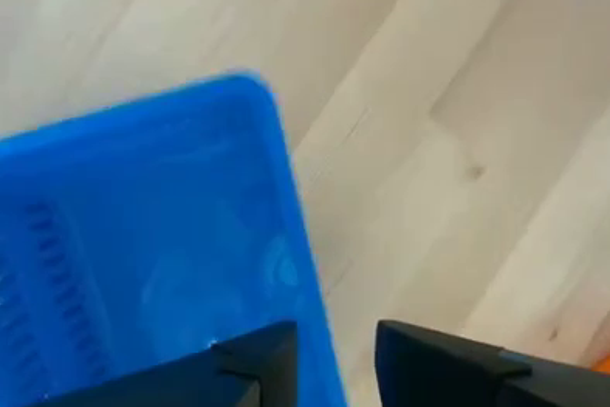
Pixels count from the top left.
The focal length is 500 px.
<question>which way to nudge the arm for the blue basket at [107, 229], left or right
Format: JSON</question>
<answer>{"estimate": "left"}</answer>
